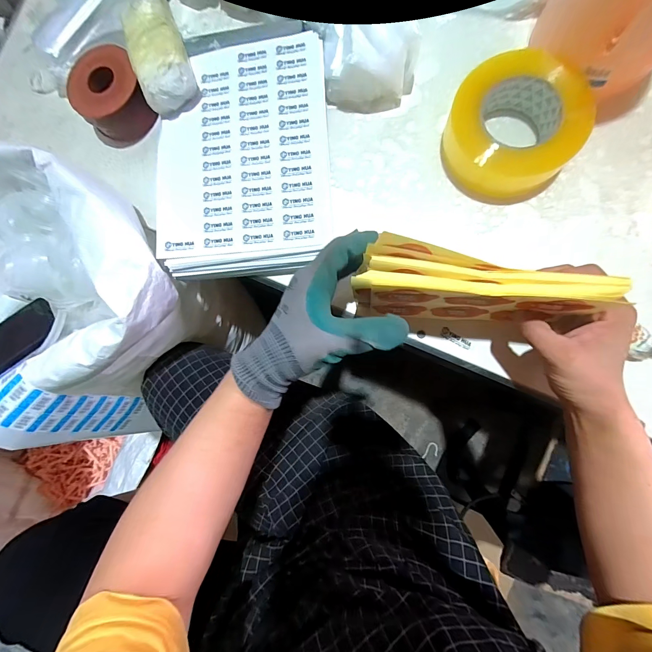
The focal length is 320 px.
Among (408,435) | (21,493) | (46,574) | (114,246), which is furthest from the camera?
(21,493)

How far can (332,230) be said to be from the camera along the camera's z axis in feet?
1.200

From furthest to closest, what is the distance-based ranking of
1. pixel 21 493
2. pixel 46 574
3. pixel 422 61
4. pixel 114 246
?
1. pixel 21 493
2. pixel 46 574
3. pixel 422 61
4. pixel 114 246

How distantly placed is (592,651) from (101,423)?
621mm

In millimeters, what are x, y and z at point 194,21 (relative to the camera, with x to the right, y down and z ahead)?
(-182, -422, 445)

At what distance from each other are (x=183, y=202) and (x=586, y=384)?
1.492 ft

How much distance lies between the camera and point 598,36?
0.327m

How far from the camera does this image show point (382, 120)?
401 millimetres

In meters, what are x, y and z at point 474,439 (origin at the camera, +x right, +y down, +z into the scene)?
(0.376, 0.287, 0.813)

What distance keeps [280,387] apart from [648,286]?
410mm

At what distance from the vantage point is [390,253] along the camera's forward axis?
0.254m

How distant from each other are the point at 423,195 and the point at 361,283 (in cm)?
19.8

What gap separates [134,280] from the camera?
1.140ft

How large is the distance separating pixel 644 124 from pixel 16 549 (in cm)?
95.4

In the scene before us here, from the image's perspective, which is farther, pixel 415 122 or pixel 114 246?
pixel 415 122

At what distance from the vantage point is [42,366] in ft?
1.238

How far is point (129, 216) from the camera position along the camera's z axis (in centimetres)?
38.0

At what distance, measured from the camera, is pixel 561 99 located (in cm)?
32.8

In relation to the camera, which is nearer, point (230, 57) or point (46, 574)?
point (230, 57)

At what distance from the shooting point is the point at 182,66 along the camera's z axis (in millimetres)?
368

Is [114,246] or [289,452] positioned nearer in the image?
[114,246]

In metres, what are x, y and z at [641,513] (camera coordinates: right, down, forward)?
(0.269, 0.160, 0.273)

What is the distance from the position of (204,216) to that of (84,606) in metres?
0.370
